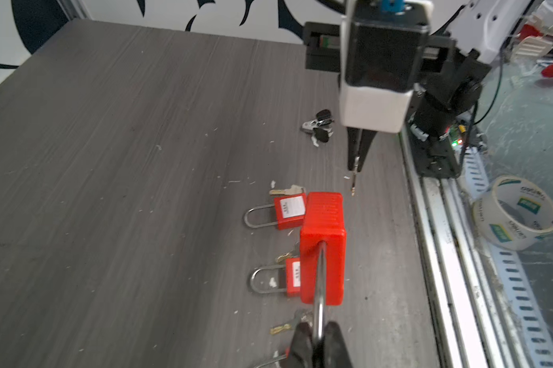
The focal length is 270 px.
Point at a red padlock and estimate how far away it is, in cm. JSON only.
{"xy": [323, 226], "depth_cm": 11.3}
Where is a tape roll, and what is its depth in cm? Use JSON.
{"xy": [510, 223], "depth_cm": 33.9}
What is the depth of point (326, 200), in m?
0.14
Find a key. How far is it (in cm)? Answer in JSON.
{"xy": [296, 189], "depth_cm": 39.6}
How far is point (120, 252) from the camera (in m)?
0.32
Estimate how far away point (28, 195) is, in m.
0.35
